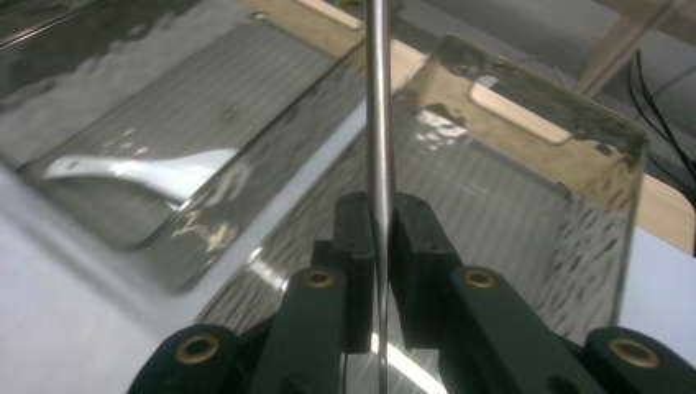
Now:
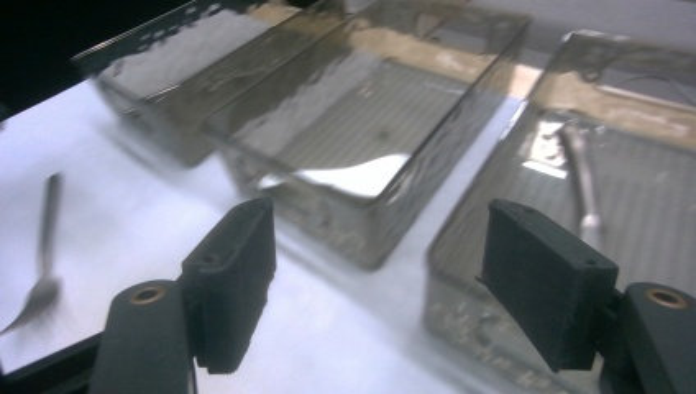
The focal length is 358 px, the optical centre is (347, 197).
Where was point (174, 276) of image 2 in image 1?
out of view
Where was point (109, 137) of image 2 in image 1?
out of view
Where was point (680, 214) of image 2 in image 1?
[512, 242]
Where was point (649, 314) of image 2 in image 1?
on the gripper
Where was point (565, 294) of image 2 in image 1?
on the gripper
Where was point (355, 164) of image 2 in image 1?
[186, 154]
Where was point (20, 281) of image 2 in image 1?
out of view
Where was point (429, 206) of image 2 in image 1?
[265, 216]
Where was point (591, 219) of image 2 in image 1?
hidden
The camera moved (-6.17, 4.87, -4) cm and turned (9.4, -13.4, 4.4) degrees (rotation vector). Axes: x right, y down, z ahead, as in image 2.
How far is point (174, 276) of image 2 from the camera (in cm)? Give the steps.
Match in image 1: out of view, so can't triangulate
Estimated depth: about 26.8 cm
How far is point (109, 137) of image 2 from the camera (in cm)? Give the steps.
Match in image 1: out of view, so can't triangulate
Estimated depth: about 38.8 cm
